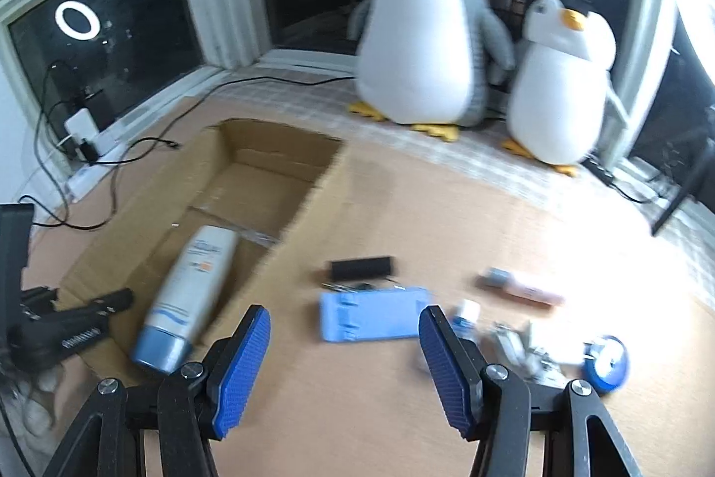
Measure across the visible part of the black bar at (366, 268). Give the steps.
True size ≈ 5.2 cm
Opposite edges: (326, 272), (394, 266)
Size in the image = sqrt((394 - 326)^2 + (272 - 266)^2) = 68 px
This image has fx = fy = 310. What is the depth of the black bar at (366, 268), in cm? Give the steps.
Distance from the camera = focal length * true size / size in the image = 310 * 5.2 / 68 = 23.7 cm
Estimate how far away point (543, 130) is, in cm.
28.0
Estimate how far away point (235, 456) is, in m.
0.160
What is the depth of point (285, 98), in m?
0.451
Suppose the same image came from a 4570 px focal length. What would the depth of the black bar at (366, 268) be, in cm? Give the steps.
Distance from the camera = focal length * true size / size in the image = 4570 * 5.2 / 68 = 349.5 cm
